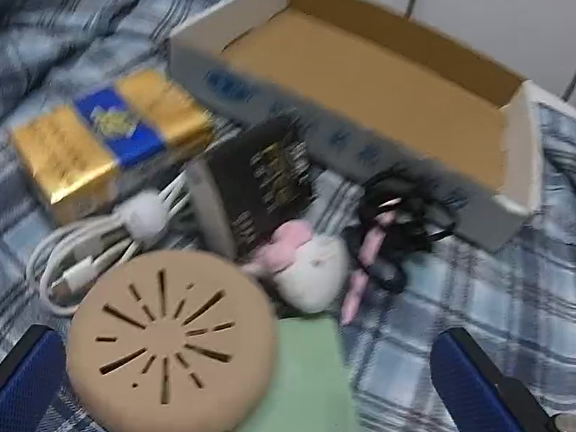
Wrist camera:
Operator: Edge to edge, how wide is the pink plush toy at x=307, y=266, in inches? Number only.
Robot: 1.4
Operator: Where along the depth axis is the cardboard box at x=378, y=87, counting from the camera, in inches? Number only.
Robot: 12.6
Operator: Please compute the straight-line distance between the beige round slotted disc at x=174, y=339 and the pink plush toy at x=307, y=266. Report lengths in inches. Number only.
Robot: 2.5
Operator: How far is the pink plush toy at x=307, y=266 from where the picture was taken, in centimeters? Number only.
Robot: 17.6
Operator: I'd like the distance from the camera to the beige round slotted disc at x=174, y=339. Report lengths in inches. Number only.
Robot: 5.8
